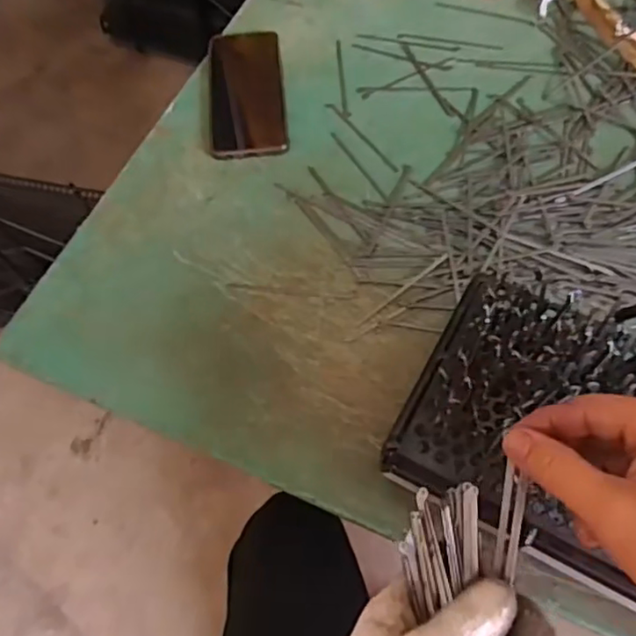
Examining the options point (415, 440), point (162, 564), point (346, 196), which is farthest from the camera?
point (162, 564)

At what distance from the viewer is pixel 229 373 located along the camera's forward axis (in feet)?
1.592

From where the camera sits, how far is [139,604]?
99.0 cm

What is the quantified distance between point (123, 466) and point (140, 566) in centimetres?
16.9

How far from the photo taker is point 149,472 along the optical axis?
3.478ft

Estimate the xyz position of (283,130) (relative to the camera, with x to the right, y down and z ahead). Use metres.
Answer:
(-0.034, -0.186, 0.598)

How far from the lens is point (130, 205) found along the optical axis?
564mm

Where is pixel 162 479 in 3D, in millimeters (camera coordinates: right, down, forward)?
(-272, 281, 1054)

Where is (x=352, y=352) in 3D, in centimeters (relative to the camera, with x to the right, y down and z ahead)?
(2.8, 2.8, 48.4)

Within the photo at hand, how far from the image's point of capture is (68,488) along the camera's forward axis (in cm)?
105.4

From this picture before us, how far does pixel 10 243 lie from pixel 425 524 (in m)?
0.807

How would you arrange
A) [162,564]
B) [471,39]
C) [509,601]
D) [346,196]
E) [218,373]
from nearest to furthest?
[509,601]
[218,373]
[346,196]
[471,39]
[162,564]

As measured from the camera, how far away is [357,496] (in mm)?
434

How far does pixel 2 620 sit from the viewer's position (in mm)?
973

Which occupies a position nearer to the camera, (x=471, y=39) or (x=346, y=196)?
(x=346, y=196)

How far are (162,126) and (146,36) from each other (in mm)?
1073

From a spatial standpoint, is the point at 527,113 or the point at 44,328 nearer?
the point at 44,328

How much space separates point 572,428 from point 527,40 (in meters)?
0.512

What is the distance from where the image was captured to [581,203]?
1.775ft

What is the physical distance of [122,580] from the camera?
99.8cm

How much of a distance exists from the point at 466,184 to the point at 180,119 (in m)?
0.290

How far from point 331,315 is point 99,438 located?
2.472 ft

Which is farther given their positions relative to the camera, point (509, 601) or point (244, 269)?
point (244, 269)
